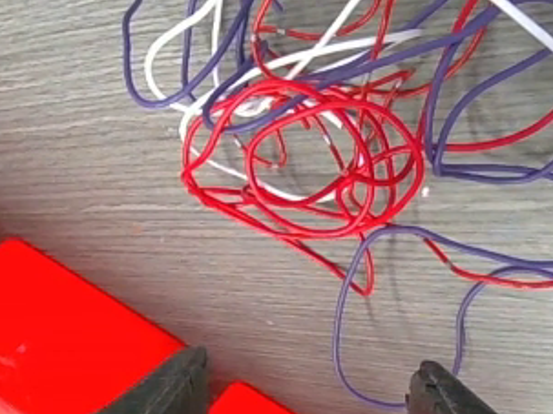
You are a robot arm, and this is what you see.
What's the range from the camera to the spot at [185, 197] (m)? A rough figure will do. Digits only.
0.27
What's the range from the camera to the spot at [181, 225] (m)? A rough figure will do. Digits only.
0.28
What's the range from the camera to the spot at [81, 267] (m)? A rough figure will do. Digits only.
0.32
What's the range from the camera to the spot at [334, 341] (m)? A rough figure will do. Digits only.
0.26
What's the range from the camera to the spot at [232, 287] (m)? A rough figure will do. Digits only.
0.28
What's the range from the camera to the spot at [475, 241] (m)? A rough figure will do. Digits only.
0.22
